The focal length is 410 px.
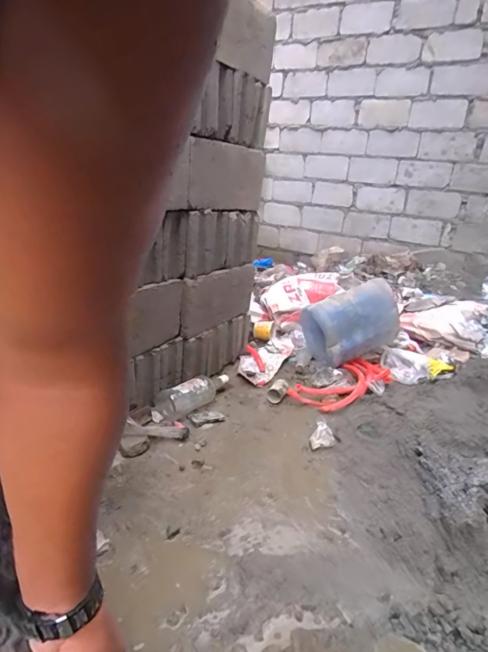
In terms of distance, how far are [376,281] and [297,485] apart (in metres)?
0.829

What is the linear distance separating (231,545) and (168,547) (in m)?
0.126

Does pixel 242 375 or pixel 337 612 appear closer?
pixel 337 612

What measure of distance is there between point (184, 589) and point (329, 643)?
265 mm

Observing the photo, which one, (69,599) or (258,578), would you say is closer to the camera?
(69,599)

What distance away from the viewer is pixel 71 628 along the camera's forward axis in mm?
357

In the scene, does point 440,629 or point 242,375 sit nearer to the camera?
point 440,629

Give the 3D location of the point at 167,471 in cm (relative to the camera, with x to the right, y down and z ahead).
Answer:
(-19.0, 36.2, 102.4)

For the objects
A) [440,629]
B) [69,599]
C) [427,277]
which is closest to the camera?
[69,599]

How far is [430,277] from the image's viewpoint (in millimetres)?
2619

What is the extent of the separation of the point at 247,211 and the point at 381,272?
157.1cm

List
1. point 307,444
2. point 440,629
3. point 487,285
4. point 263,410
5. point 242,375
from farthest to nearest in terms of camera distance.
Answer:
point 487,285 > point 242,375 > point 263,410 > point 307,444 > point 440,629

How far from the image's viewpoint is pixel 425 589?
729 mm

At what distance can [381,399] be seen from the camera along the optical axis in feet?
4.421

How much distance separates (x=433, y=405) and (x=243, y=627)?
2.744 feet

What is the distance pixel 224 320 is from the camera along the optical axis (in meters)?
1.428

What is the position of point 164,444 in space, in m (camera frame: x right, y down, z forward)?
(-0.210, 0.315, 1.091)

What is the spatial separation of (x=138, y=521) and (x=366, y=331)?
98.8cm

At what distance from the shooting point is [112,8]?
18.4 centimetres

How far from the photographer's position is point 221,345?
1.460 m

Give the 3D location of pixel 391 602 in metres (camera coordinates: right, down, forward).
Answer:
(0.259, 0.484, 0.720)

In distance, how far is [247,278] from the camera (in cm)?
154.0

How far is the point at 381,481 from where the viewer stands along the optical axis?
0.999 metres
